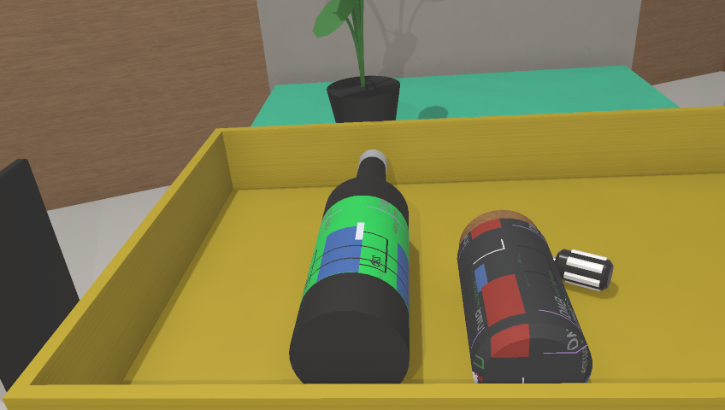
Give me the range from the camera to the point at (181, 53). Round it. -> Its depth is about 2.69 m.
What is the distance between the camera and the bottle at (357, 286)? Round it. -> Roughly 0.37 m from the viewpoint.
How far off is the jar at (517, 306) from whoever took this picture? Round it. -> Its depth is about 0.35 m.
Estimate the distance between the camera and the point at (337, 169). Round it. -> Estimated at 0.67 m.
